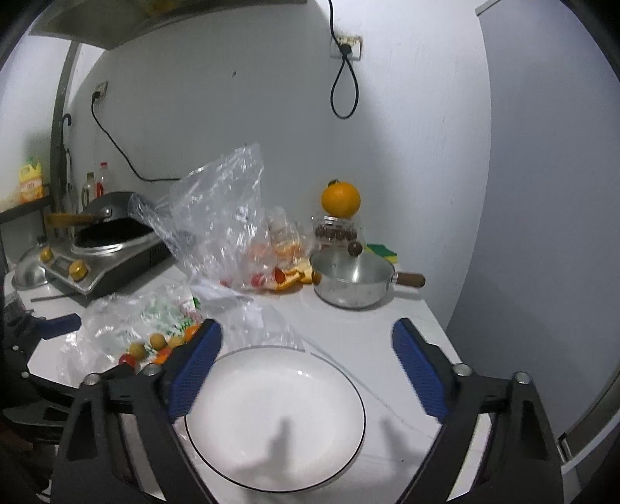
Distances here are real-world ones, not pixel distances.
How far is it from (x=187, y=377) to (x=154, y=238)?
1.642 feet

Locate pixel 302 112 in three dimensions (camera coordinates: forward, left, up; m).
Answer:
(0.596, 0.010, 0.402)

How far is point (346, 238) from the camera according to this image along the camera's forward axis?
0.588 m

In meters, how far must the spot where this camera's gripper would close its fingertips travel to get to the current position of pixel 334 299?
0.299

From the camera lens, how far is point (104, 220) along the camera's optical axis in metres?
0.438

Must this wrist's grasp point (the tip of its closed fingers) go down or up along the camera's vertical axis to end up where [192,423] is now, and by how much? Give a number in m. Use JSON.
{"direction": "down", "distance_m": 0.121}

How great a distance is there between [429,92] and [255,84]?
528mm

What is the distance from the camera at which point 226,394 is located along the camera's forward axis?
0.221 metres

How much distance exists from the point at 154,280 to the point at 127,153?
578 mm

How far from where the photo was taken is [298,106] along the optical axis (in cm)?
59.1

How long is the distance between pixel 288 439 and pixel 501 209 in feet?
2.333

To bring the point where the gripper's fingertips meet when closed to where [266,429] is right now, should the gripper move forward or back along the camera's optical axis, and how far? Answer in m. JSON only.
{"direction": "forward", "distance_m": 0.063}

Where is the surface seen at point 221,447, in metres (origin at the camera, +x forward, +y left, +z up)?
(0.161, 0.081, -0.185)

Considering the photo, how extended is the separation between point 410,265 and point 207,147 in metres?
0.750

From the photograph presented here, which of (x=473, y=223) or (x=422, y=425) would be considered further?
(x=473, y=223)

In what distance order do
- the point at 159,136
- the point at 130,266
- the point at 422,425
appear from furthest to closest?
the point at 159,136 > the point at 130,266 > the point at 422,425

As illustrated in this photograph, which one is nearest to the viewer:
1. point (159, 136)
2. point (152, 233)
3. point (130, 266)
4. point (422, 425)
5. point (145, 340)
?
point (422, 425)

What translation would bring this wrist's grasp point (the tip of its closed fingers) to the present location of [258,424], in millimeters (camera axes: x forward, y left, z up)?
(68, 51, -140)

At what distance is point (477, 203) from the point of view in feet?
2.103

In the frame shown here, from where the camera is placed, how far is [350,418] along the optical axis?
0.196 meters

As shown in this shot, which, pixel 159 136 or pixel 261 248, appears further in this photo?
pixel 159 136

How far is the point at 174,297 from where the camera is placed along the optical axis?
0.349m

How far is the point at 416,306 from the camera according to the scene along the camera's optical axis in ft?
1.445

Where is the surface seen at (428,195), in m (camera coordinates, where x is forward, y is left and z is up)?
(0.652, -0.377, 0.177)

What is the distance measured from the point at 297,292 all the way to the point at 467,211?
621mm

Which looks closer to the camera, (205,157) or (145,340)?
(145,340)

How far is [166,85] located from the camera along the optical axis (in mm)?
563
